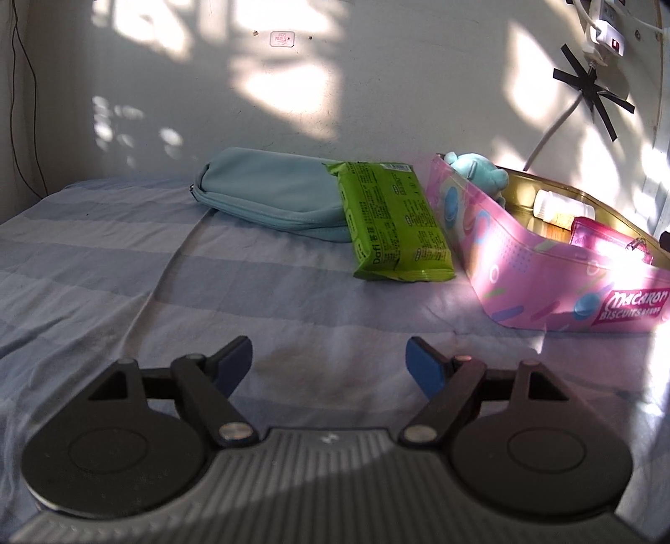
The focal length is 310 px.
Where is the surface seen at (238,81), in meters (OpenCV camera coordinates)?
(-0.125, -0.266, 0.372)

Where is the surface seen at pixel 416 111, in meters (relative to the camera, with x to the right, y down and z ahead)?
(0.124, -0.222, 0.388)

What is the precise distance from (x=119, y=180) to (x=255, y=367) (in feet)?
1.50

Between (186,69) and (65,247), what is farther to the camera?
(186,69)

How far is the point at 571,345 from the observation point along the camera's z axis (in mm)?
177

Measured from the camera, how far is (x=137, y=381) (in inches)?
2.88

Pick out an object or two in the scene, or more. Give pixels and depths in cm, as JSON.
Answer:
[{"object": "pink tin", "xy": [556, 288], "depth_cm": 17.1}, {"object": "green packet", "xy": [395, 222], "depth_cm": 23.5}]

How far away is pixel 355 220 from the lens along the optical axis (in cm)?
23.4

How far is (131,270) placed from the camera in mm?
222

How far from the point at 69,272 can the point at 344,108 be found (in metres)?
0.39

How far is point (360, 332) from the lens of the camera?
187mm

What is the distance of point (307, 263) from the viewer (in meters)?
0.25

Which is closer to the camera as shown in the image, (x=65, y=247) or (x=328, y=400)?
(x=328, y=400)

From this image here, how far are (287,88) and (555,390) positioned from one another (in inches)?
17.29

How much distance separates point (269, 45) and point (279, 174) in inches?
8.08

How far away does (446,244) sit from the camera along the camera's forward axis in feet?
0.78

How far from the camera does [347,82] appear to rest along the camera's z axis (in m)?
0.37

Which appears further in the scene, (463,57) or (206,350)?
(463,57)
